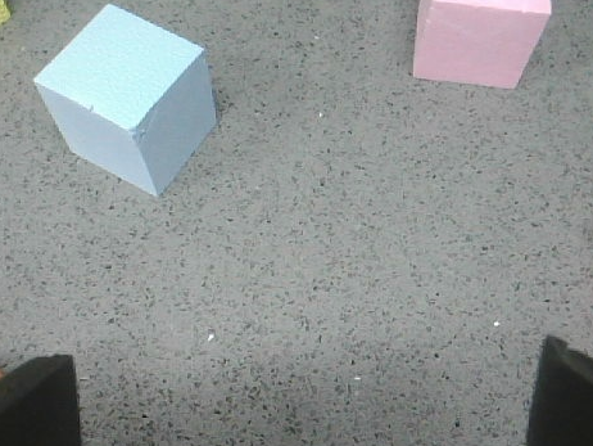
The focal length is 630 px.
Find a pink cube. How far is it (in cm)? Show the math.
Position in the image: (484, 16)
Opposite edges: (417, 27), (543, 27)
Apparent size = 543 - 417 = 126 px
Actual size ≈ 6.7 cm
Distance from the camera = focal length · actual size / apparent size = 630 · 6.7 / 126 = 33.5 cm
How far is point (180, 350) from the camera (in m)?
0.307
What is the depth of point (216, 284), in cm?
32.3
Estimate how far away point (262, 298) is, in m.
0.319
